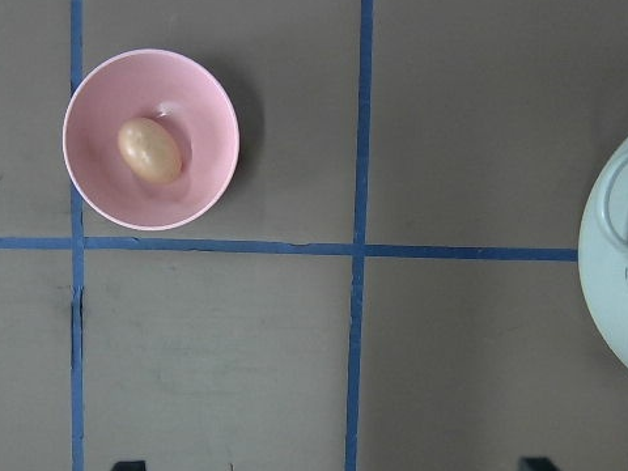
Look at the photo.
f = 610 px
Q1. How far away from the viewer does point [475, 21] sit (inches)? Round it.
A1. Around 20 in.

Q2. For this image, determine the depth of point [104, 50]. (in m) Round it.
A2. Its depth is about 0.50 m.

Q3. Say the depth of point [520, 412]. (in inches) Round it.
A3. Approximately 20 in.

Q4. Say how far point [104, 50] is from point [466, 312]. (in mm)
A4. Approximately 373 mm.

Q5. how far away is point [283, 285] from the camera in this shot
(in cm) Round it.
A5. It's roughly 51 cm from the lens.

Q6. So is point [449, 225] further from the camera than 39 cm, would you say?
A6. yes

